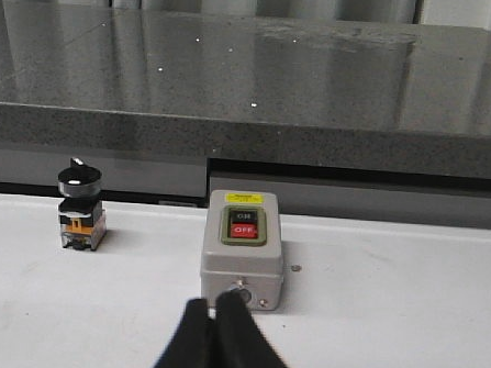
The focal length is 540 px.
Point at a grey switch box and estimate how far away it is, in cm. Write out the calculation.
Pixel: (241, 256)
Opposite edges: (202, 249), (281, 249)
Apparent size = 281 - 202 = 79 px
Physical size ≈ 5.6 cm
Distance from the camera = focal length · physical size / apparent size = 540 · 5.6 / 79 = 38.3 cm
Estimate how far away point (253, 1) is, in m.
1.063
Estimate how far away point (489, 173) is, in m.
0.487
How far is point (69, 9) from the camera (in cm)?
99.4
